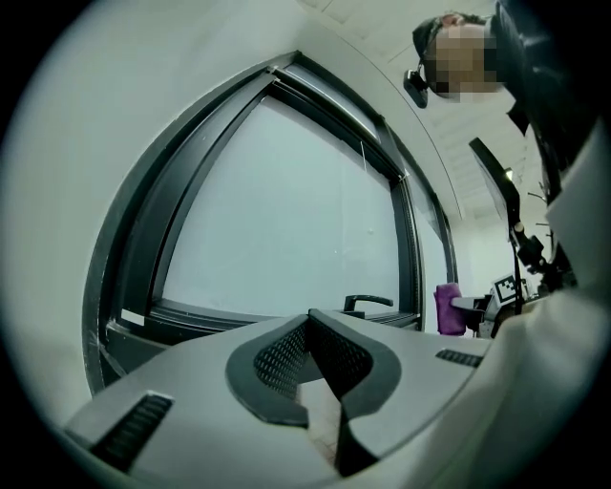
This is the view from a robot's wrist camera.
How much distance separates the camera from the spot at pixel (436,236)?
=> 1296 mm or so.
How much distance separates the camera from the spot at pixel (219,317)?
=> 185 mm or so.
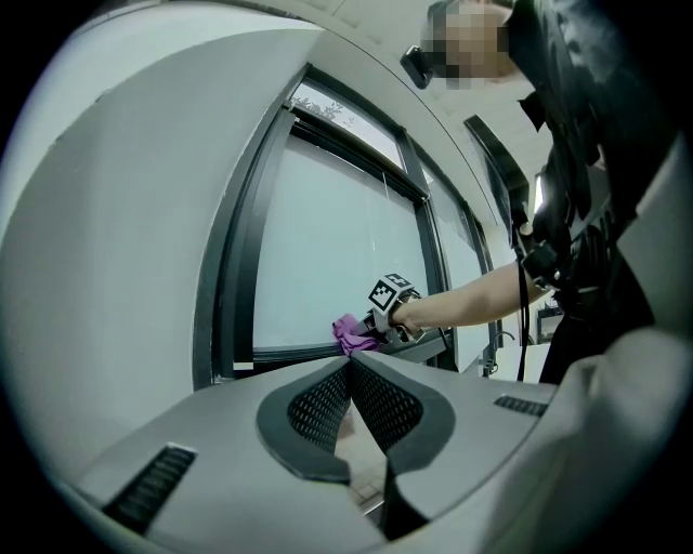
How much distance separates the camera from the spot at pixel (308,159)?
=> 526 mm or so.
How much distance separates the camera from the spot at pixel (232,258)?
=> 257 mm or so.
